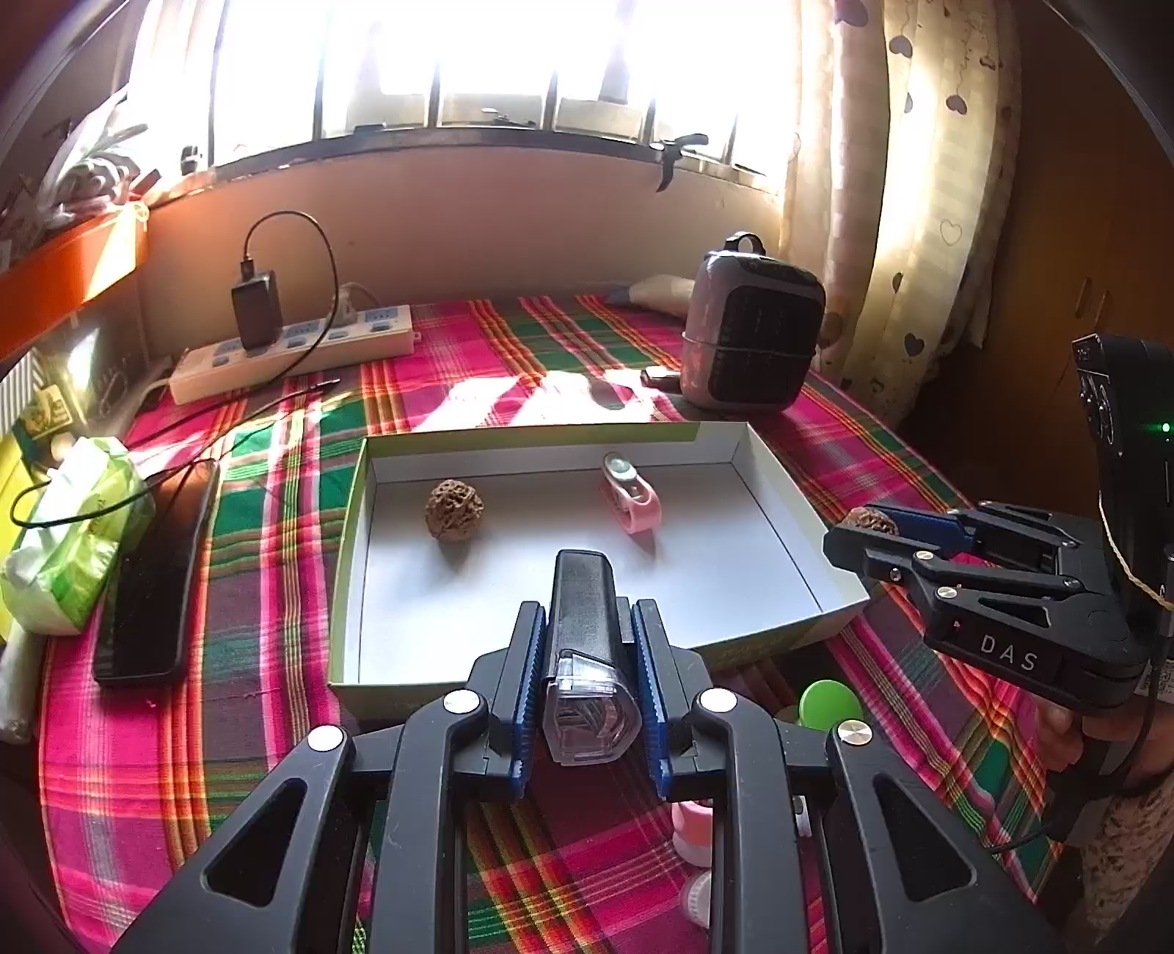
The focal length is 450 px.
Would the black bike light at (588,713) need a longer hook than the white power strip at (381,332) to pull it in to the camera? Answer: No
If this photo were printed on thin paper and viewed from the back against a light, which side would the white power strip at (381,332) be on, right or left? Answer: Right
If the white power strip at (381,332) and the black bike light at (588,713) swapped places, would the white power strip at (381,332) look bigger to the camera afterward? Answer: Yes
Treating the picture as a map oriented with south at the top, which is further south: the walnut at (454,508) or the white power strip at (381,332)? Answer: The white power strip
